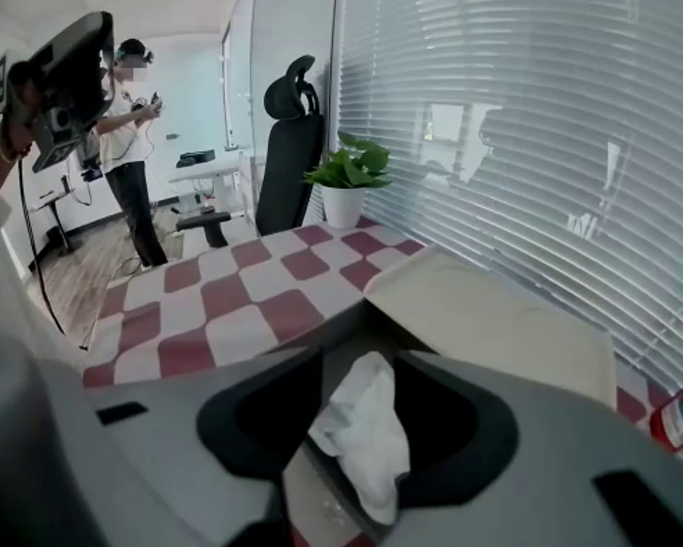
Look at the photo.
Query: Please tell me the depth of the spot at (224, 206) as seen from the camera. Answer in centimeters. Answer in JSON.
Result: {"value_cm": 134.1}
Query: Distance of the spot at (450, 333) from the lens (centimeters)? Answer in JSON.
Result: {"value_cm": 16.7}
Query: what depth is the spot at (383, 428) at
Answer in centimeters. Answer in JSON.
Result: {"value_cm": 15.5}
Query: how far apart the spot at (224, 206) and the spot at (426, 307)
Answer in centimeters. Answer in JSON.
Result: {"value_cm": 154.0}
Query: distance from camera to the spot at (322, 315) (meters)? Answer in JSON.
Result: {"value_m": 0.279}
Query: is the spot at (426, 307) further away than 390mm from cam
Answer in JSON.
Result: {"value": false}
